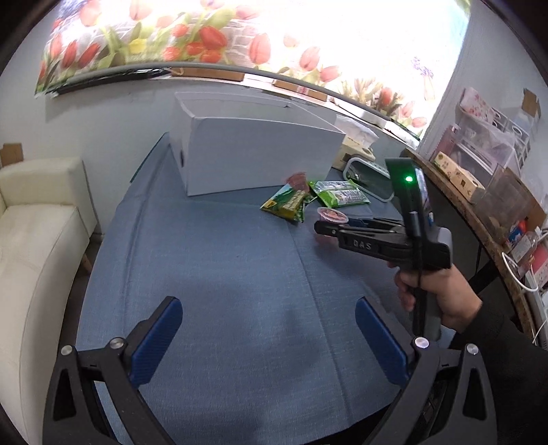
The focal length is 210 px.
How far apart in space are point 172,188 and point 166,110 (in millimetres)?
385

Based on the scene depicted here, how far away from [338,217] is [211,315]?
0.678 feet

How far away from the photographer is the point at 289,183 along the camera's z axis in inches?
13.81

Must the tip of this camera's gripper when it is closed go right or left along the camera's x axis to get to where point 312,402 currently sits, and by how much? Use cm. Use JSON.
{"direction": "right", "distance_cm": 3.9}

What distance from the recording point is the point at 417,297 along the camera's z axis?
0.188 metres

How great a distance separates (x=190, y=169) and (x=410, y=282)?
0.976 ft

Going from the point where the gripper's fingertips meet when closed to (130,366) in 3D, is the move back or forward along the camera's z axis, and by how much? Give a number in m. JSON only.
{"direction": "back", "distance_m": 0.076}

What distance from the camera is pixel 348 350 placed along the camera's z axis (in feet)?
0.640

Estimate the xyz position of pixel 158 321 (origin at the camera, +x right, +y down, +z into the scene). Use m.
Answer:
(-0.052, 0.039, 0.081)

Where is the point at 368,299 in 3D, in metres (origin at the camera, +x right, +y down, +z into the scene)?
(0.051, 0.033, 0.099)

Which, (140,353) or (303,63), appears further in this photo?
(303,63)

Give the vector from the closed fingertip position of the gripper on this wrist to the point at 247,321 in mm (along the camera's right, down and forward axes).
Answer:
(-23, 47, 61)

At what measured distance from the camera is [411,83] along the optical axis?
0.496 meters

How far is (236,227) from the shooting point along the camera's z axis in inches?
10.68

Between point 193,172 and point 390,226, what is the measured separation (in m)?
0.274

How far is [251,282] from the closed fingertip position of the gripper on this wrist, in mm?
96

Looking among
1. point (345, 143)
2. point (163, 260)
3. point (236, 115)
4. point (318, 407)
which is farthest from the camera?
point (345, 143)

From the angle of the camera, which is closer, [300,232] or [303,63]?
[300,232]

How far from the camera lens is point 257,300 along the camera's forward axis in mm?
211

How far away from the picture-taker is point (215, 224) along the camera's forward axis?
0.871 feet

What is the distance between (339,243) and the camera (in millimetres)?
219

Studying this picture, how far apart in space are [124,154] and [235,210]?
21.91 inches

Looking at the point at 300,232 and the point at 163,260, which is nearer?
the point at 163,260

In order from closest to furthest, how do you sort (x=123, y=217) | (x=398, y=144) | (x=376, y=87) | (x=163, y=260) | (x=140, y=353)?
(x=140, y=353)
(x=163, y=260)
(x=123, y=217)
(x=376, y=87)
(x=398, y=144)

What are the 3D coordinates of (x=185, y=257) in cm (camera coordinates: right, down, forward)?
(-9.5, 2.3, 21.9)

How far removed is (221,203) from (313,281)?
167 mm

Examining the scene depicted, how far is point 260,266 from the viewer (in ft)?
0.786
